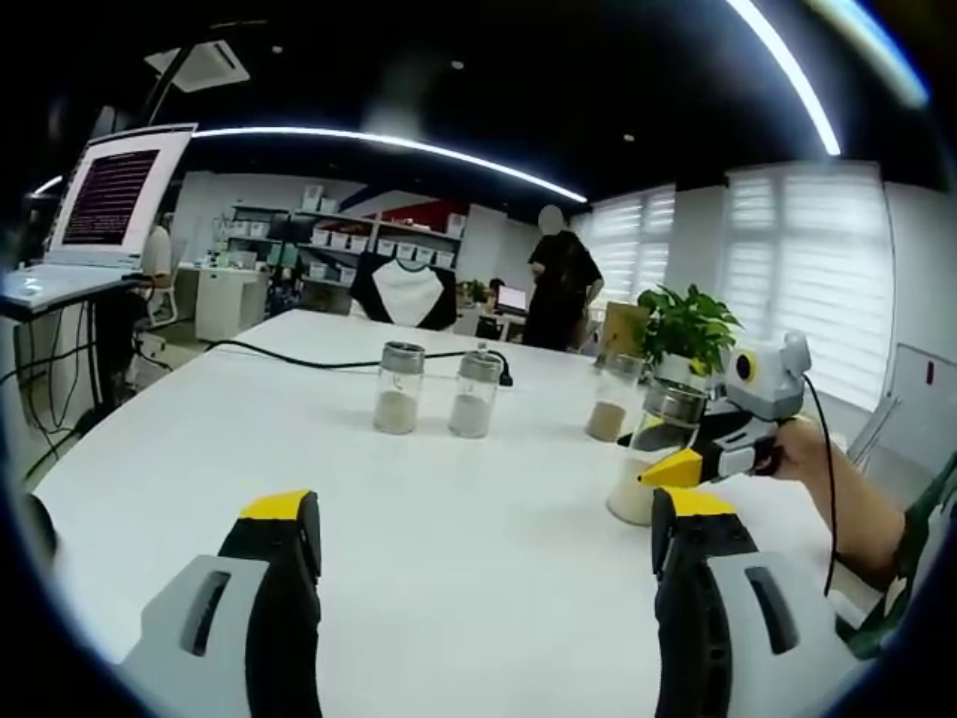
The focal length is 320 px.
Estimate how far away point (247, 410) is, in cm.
25.2
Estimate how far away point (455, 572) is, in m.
0.151
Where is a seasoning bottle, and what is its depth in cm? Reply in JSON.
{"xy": [404, 359], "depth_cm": 29.4}
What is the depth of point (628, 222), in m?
3.246
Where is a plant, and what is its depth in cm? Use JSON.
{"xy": [690, 325], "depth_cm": 81.4}
